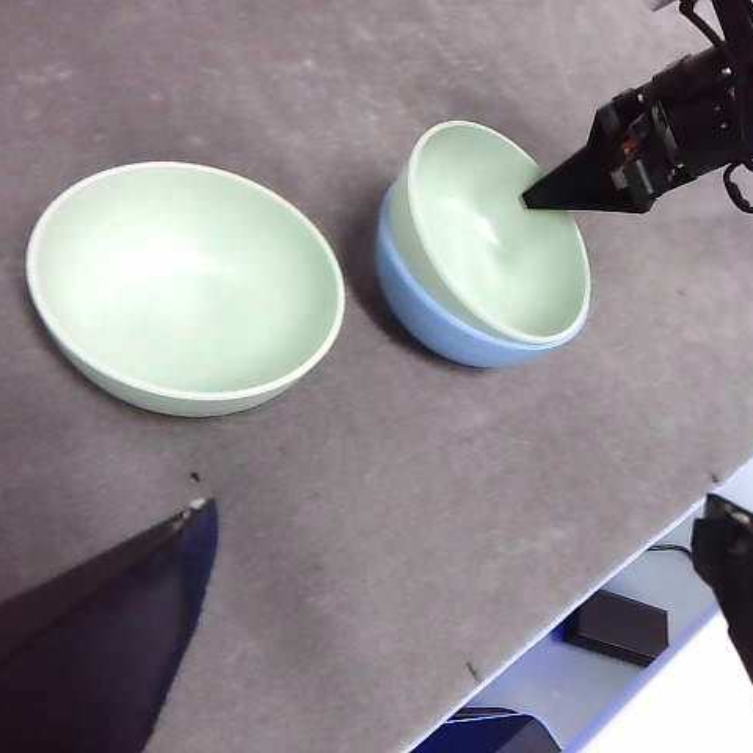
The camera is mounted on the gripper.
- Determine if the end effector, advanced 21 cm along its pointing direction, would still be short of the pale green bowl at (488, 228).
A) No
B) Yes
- B
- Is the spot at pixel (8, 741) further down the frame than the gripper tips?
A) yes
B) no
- A
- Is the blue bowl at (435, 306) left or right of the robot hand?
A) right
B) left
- B
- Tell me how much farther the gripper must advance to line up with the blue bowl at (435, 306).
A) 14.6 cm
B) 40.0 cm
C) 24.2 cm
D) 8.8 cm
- C
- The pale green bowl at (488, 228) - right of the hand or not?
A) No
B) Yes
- B
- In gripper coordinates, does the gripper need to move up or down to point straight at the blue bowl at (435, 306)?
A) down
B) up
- A
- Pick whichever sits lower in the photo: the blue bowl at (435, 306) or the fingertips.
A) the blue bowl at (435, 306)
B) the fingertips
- B
